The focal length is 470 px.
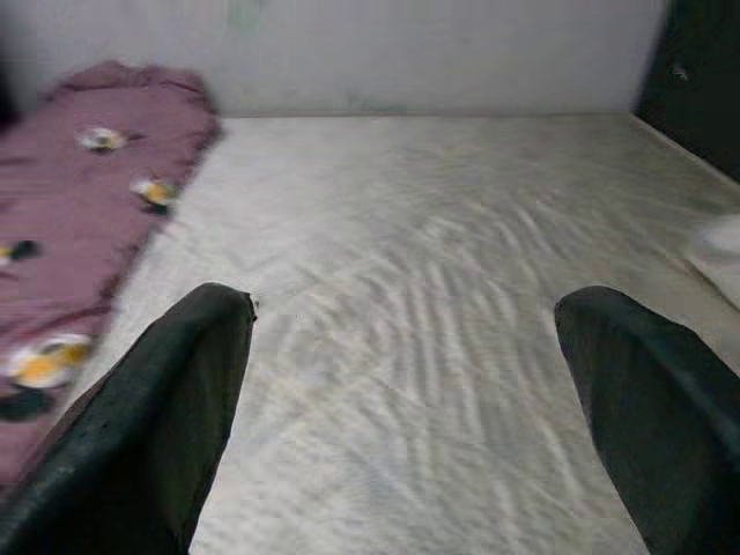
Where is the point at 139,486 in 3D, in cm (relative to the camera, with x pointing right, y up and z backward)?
(-2.8, -2.6, -5.8)

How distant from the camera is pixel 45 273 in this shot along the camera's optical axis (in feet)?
2.488

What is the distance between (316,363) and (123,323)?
30.6 centimetres

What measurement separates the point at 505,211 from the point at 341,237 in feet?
1.126

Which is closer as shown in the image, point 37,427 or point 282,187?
point 37,427

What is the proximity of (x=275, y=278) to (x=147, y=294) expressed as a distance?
0.202m

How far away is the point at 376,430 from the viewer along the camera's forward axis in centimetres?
54.8

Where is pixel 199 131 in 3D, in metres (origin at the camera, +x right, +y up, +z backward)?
(-0.431, 0.361, -1.191)

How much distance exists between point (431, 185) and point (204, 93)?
0.736 m

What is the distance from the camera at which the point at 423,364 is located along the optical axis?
0.630 metres

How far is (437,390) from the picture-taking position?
1.954 feet

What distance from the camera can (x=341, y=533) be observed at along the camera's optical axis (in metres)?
0.457

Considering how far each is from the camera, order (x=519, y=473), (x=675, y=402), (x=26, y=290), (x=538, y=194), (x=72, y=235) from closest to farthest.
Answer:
(x=675, y=402) < (x=519, y=473) < (x=26, y=290) < (x=72, y=235) < (x=538, y=194)

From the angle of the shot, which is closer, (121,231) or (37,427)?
(37,427)

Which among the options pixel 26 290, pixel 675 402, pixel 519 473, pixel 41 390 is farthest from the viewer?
pixel 26 290

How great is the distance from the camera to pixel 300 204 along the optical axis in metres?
0.979

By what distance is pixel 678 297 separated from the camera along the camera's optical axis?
74.5cm

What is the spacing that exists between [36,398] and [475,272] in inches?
25.19

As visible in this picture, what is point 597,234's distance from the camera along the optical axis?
2.925 feet

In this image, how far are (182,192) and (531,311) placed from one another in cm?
75.6

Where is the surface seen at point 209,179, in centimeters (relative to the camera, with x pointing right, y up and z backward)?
(-36.2, 21.3, -106.7)

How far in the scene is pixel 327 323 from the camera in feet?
2.281
